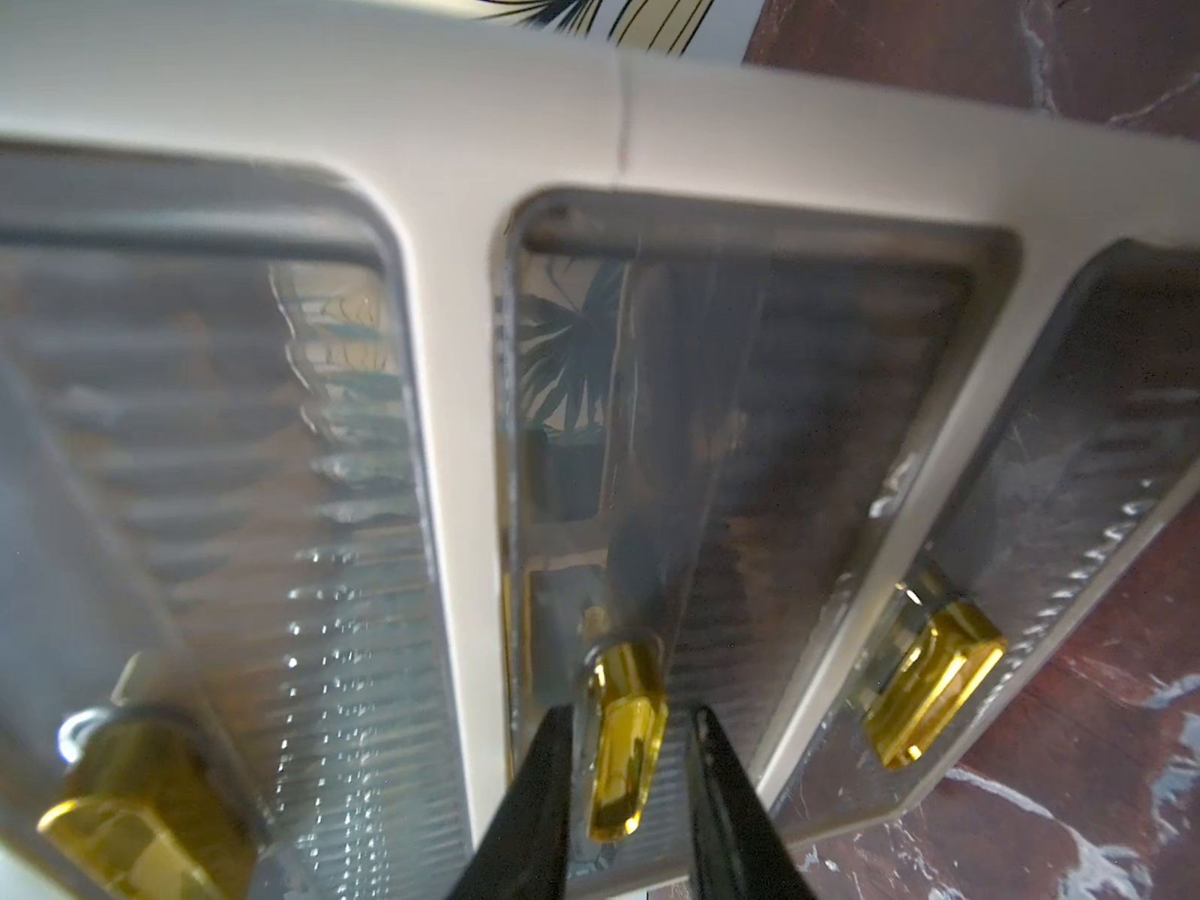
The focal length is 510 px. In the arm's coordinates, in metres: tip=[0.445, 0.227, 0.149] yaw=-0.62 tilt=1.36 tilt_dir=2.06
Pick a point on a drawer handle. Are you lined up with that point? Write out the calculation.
Drawer handle: pixel (621, 748)
Spot straight below the gripper: (626, 730)
Error right in the image ~ 0.007 m
Error up in the image ~ 0.001 m
Image right, in the arm's axes = (cos(yaw), sin(yaw)) = (cos(-0.62), sin(-0.62)) = (0.814, -0.581)
Image up, in the arm's axes = (-sin(yaw), cos(yaw)) = (0.581, 0.814)
Move = error right * image right + error up * image up = 0.007 * (0.814, -0.581) + 0.001 * (0.581, 0.814) = (0.006, -0.003) m
Goal = tip + move = (0.445, 0.227) + (0.006, -0.003) = (0.451, 0.224) m
Length of the move = sqrt(0.006**2 + (-0.003)**2) = 0.007 m
Lined up (within 0.02 m)? 0.007 < 0.02, so yes
